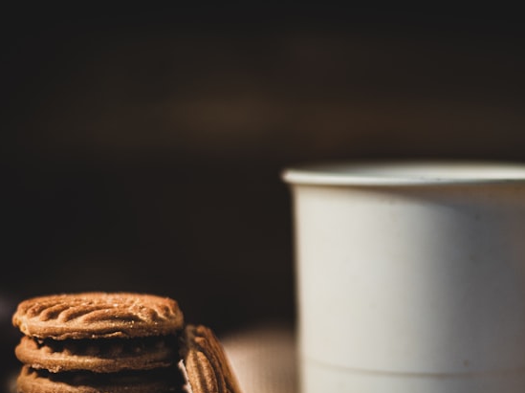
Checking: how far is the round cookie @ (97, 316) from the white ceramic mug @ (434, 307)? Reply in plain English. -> Straight-line distance, the round cookie @ (97, 316) to the white ceramic mug @ (434, 307): 4 in.
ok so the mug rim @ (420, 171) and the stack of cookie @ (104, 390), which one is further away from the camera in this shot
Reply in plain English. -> For the mug rim @ (420, 171) versus the stack of cookie @ (104, 390), the deeper object is the mug rim.
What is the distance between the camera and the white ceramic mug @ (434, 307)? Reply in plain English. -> From the lens, the white ceramic mug @ (434, 307) is about 18 in away.
